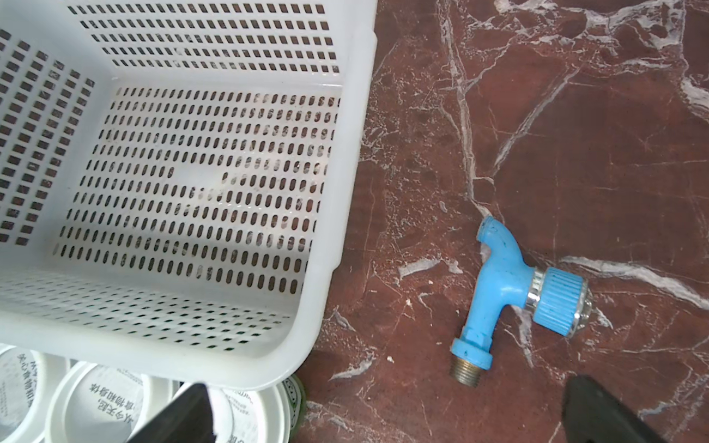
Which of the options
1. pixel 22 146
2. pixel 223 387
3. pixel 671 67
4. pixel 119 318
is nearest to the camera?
pixel 223 387

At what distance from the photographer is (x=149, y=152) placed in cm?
37.4

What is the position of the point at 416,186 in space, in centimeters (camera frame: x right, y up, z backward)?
(5.4, 2.9, -30.7)

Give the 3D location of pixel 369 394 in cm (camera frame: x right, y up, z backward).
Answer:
(1.3, -11.6, -28.0)

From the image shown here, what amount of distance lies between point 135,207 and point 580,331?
38.7cm

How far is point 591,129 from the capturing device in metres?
0.282

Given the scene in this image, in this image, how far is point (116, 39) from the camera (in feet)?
1.185

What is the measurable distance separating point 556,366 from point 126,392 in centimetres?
28.1

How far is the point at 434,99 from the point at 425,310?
17.2 cm

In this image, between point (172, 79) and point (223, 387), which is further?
point (172, 79)

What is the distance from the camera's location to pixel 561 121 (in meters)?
0.289

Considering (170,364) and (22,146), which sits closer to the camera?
(170,364)

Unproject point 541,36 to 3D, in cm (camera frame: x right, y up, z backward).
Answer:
(17.2, 15.9, -31.1)

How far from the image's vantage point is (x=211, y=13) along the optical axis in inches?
12.17

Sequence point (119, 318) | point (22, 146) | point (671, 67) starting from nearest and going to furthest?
point (119, 318), point (671, 67), point (22, 146)

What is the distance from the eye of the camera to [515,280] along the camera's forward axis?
0.247 metres

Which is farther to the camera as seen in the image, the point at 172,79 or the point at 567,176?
the point at 172,79

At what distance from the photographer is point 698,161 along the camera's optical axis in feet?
0.843

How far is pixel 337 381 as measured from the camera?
28.8 centimetres

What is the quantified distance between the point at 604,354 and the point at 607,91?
7.74 inches

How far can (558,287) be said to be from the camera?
231 mm

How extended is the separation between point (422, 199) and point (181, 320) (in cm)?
19.2

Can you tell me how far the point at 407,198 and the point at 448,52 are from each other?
140 millimetres
